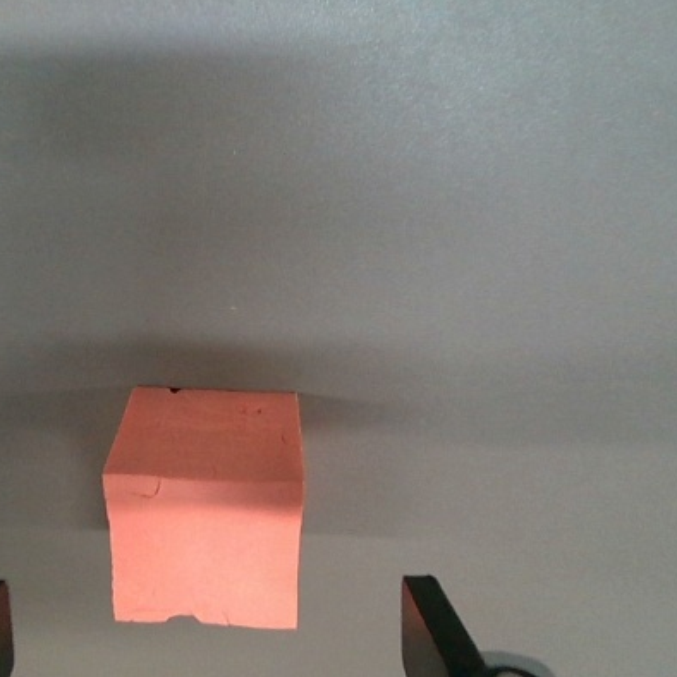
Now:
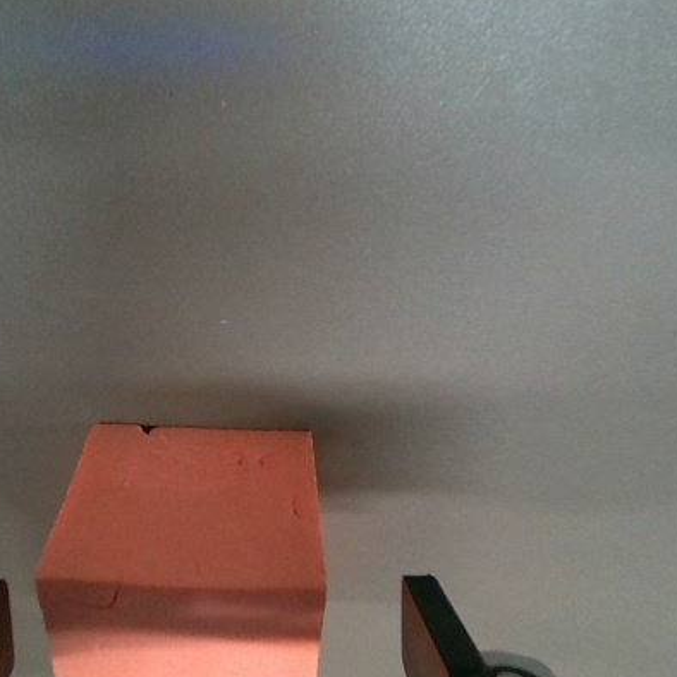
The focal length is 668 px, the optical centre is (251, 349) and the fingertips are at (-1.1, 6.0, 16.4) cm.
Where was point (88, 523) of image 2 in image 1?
[136, 445]
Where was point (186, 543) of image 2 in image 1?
[206, 458]
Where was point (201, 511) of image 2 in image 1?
[217, 440]
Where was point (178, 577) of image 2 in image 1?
[201, 476]
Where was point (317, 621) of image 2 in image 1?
[299, 507]
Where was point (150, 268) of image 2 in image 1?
[176, 266]
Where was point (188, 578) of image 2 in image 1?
[208, 476]
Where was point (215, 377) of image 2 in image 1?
[227, 350]
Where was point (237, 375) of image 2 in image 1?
[244, 348]
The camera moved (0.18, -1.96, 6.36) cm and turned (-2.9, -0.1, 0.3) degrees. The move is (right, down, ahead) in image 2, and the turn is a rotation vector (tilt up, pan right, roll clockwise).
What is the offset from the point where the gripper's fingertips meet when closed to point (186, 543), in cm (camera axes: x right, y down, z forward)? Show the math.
Same point in image 1: (206, 458)
Lens distortion: small
Corrected for the turn = (206, 458) rotated by (2.9, 0.1, -0.3) degrees = (208, 424)
Disparity in y = 424 − 543 = -119 px
Pixels from centre = 424 − 349 = 75 px
Depth = (focal length × move down − pixels from centre × move ahead) ÷ disparity = (668 × (-1.96) − 75 × 6.36) ÷ (-119) = (-1309.28 − 477) ÷ (-119) = -1786.28 ÷ (-119) = 15.0 cm
Right of the camera = (x − centre x) × depth ÷ focal length = (186 − 251) × 15.0 ÷ 668 = -1.5 cm
Down from the camera = (y − centre y) × depth ÷ focal length = (543 − 349) × 15.0 ÷ 668 = 4.4 cm
Offset = (right, down, depth) − fingertips = (-1.5, 4.4, 15.0) − (-1.1, 6.0, 16.4) = (-0.4, -1.6, -1.4) cm
Would closing now pinch that exact spot? maybe
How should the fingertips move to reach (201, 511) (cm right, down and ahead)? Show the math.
Same point in image 1: (217, 440)
Lens distortion: small
Corrected for the turn = (217, 440) rotated by (2.9, 0.1, -0.3) degrees = (219, 406)
Disparity in y = 406 − 511 = -105 px
Pixels from centre = 406 − 349 = 57 px
Depth = (focal length × move down − pixels from centre × move ahead) ÷ disparity = (668 × (-1.96) − 57 × 6.36) ÷ (-105) = (-1309.28 − 362.52) ÷ (-105) = -1671.8 ÷ (-105) = 15.9 cm
Right of the camera = (x − centre x) × depth ÷ focal length = (201 − 251) × 15.9 ÷ 668 = -1.2 cm
Down from the camera = (y − centre y) × depth ÷ focal length = (511 − 349) × 15.9 ÷ 668 = 3.9 cm
Offset = (right, down, depth) − fingertips = (-1.2, 3.9, 15.9) − (-1.1, 6.0, 16.4) = (-0.1, -2.1, -0.5) cm
Would closing now pinch that exact spot? no
